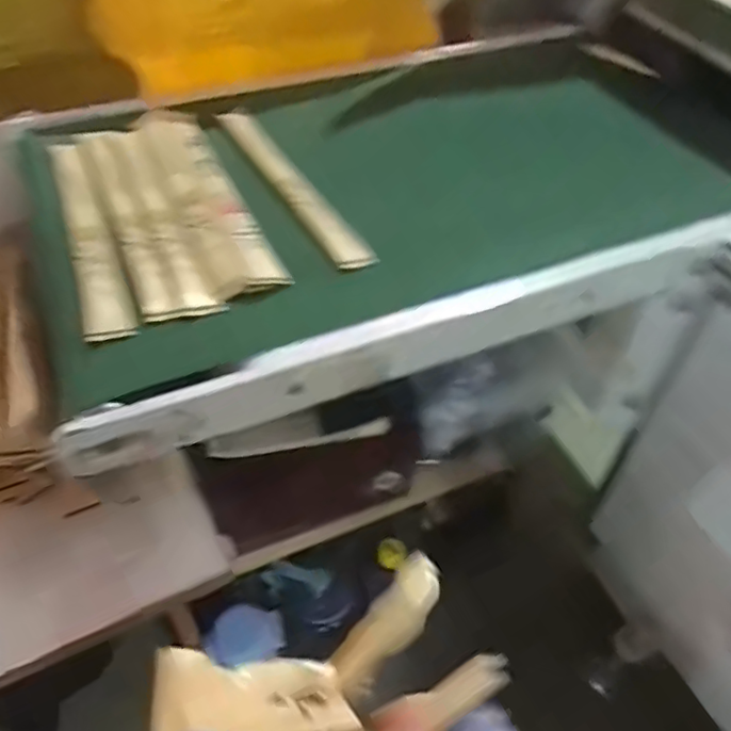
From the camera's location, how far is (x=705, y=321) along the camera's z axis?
62.5 cm

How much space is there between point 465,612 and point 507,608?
60 millimetres

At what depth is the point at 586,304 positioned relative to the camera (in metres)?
0.575

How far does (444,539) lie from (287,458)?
41.3 centimetres

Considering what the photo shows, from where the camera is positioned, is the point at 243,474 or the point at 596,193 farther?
the point at 596,193

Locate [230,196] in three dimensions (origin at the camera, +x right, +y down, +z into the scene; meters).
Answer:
(-0.119, -0.150, 0.589)

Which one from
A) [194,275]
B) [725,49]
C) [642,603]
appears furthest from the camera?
[642,603]

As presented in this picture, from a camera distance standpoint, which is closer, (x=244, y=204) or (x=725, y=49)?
(x=244, y=204)

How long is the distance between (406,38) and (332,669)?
2.657 ft

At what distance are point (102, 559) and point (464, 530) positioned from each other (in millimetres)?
565

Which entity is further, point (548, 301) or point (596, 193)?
point (596, 193)

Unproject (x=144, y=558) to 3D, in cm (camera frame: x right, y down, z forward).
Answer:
(-18.0, 15.7, 54.5)

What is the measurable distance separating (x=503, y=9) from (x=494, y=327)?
22.72 inches

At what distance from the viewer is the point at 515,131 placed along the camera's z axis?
672mm

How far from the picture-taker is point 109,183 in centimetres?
62.0

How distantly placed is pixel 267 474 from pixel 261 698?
374 mm

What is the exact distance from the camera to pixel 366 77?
808 millimetres

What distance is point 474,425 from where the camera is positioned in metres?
0.729

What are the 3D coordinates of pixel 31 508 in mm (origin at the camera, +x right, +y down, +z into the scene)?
(-280, 120, 557)

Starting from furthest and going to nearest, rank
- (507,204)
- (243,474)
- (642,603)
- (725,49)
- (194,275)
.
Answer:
1. (642,603)
2. (725,49)
3. (507,204)
4. (243,474)
5. (194,275)

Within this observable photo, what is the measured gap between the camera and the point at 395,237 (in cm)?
63.4

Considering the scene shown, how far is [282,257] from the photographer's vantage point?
582 mm

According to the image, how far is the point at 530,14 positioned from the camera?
896 millimetres
